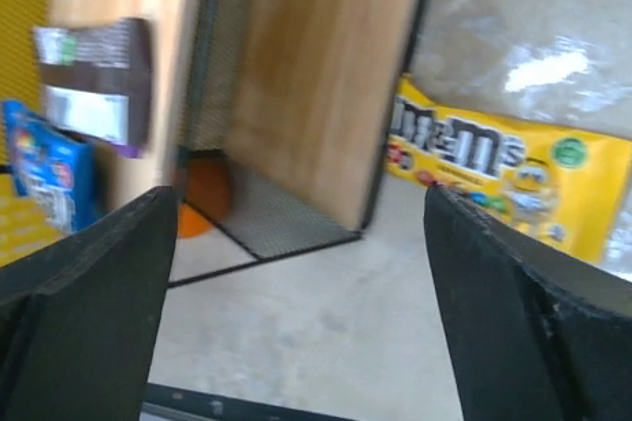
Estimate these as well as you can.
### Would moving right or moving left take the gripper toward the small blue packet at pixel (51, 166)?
left

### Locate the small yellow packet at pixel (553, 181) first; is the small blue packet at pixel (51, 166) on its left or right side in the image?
left

